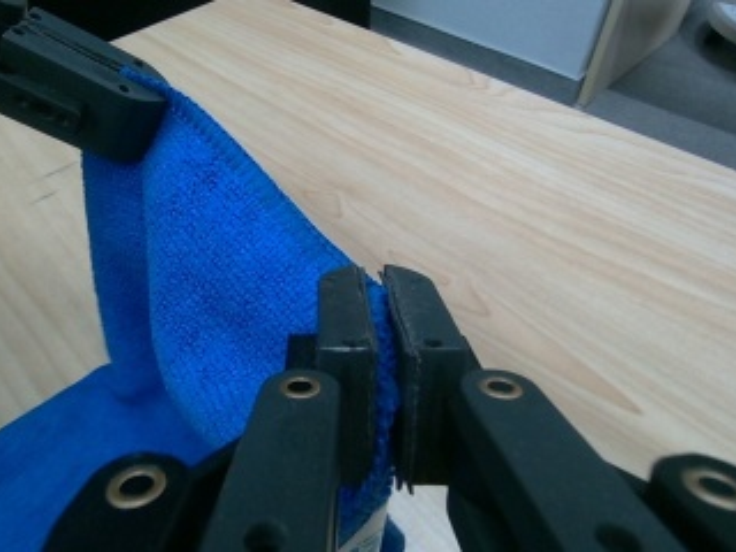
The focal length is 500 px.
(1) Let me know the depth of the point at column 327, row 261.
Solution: 0.108 metres
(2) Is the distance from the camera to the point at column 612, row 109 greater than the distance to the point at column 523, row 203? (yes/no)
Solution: yes
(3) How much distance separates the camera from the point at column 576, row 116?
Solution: 0.352 metres
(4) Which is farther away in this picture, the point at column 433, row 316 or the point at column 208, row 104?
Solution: the point at column 208, row 104
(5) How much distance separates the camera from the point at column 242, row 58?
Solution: 0.410 metres
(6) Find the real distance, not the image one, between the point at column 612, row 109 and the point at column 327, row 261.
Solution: 1.546 metres
